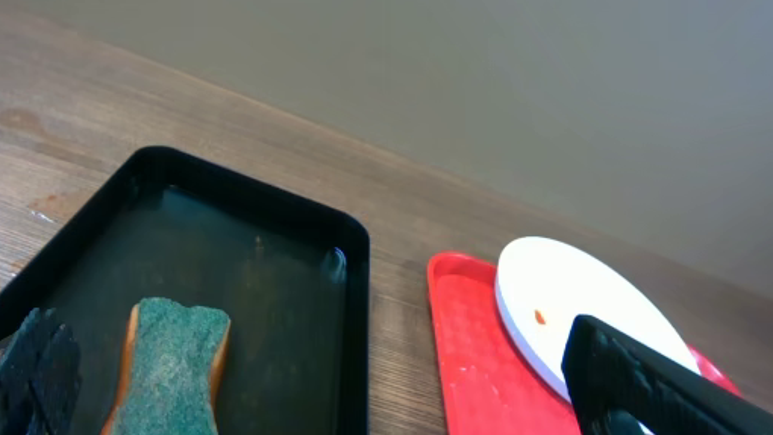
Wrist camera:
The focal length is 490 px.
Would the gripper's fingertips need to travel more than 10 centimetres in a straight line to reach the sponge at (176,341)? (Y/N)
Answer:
Y
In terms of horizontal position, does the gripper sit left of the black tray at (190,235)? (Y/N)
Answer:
N
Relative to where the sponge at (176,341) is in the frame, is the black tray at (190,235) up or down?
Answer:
up
